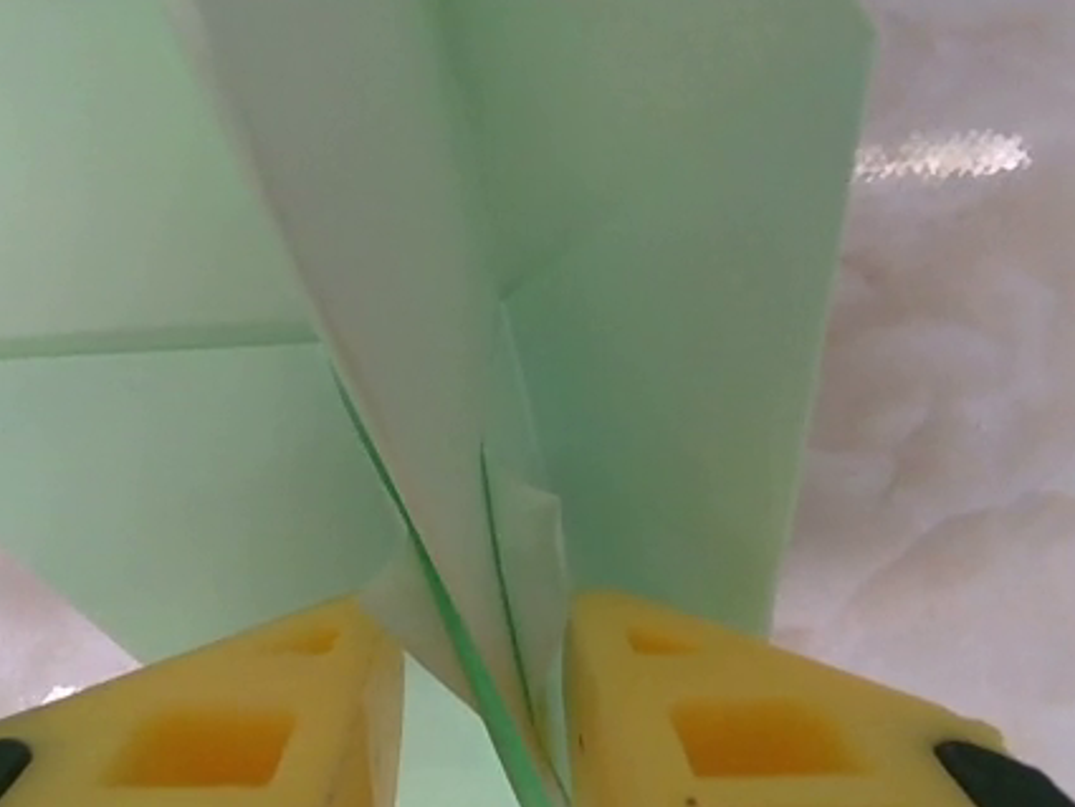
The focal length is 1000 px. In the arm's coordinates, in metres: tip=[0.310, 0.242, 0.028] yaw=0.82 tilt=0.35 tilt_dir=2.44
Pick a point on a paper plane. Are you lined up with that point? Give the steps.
Paper plane: at (433, 150)
Going straight down, the gripper lands at: (488, 599)
Error right in the picture ≈ -0.006 m
Error up in the picture ≈ 0.045 m
Picture right, in the arm's axes = (cos(yaw), sin(yaw)) = (cos(0.82), sin(0.82)) = (0.682, 0.731)
Picture up, in the arm's axes = (-sin(yaw), cos(yaw)) = (-0.731, 0.682)
Move = error right × picture right + error up × picture up = -0.006 × (0.682, 0.731) + 0.045 × (-0.731, 0.682) = (-0.037, 0.026) m
Goal = tip + move = (0.310, 0.242) + (-0.037, 0.026) = (0.273, 0.268) m
Distance to move = √((-0.037)² + 0.026²) = 0.045 m
Lined up (within 0.02 m)? 0.045 ≥ 0.02, so no
